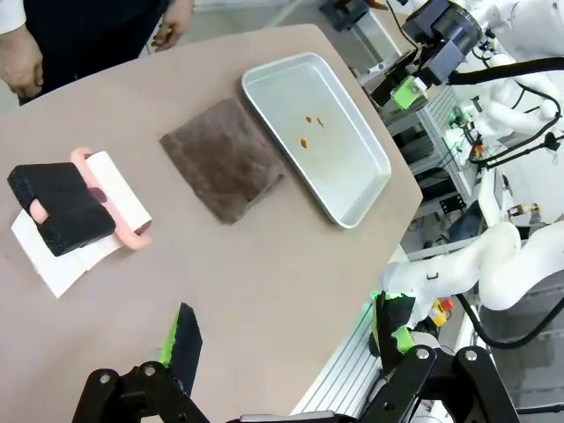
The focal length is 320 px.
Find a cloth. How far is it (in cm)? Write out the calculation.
Pixel: (220, 152)
Edge pixels: (196, 117), (256, 201)
Span in the image = √((256 - 196)² + (201 - 117)²) = 103 px
Physical span ≈ 16.3 cm
Distance = focal length × physical span / span in the image = 320 × 16.3 / 103 = 50.6 cm
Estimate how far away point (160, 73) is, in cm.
45.6
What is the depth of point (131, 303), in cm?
35.4
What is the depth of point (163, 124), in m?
0.439
